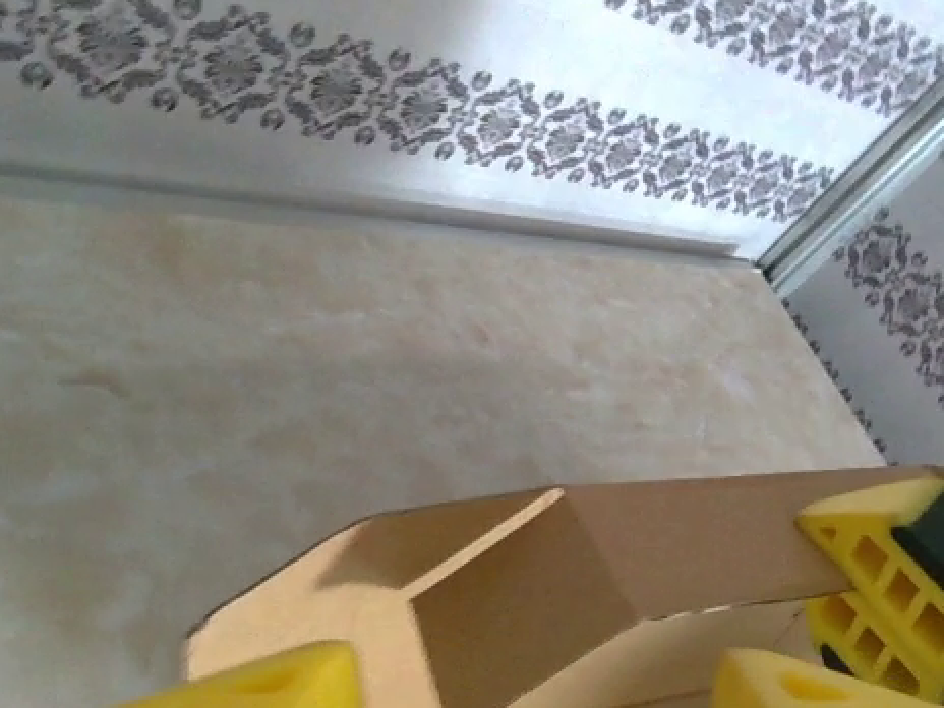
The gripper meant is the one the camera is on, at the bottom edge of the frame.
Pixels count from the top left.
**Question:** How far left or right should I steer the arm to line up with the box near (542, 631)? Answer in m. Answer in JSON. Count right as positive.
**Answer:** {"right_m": 0.001}

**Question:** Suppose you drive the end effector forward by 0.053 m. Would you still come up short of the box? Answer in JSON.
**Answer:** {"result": true}

